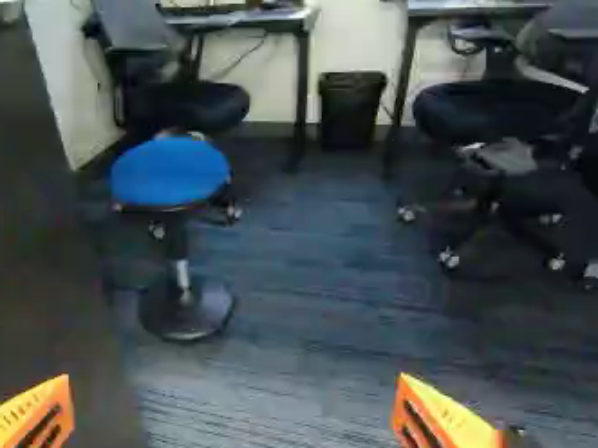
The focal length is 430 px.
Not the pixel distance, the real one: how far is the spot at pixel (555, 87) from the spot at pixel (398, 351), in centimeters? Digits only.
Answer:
112.3
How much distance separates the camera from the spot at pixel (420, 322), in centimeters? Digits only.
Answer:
147.8
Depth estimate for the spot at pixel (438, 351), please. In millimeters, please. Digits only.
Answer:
1372
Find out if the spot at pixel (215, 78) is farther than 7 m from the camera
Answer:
No.
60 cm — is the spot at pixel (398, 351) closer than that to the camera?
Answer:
No.
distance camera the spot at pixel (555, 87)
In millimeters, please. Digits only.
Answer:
1780
